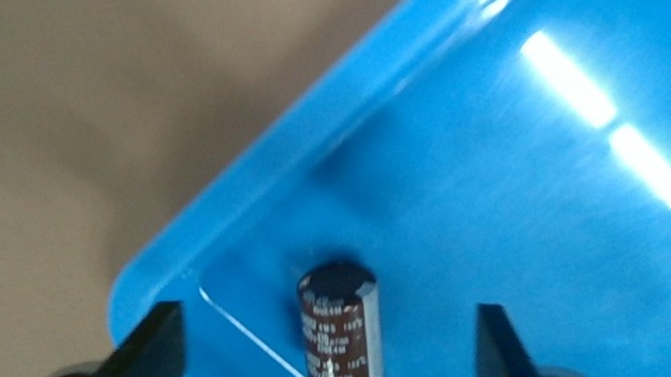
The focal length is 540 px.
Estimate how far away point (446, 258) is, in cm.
21.0
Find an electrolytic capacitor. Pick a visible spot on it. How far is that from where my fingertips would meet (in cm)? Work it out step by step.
Where the fingertips would meet: pixel (329, 337), depth ≈ 16.4 cm
Electrolytic capacitor: pixel (338, 335), depth ≈ 19.5 cm
Forward = object depth - fingertip depth = 19.5 - 16.4 = 3.1 cm
Right of the fingertips ≈ 0.1 cm
Down from the fingertips ≈ 1.1 cm
Total distance = sqrt(forward^2 + right^2 + down^2) = sqrt(3.1^2 + 0.1^2 + 1.1^2) = 3.3 cm
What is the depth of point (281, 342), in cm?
22.1
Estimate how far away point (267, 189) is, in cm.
16.8
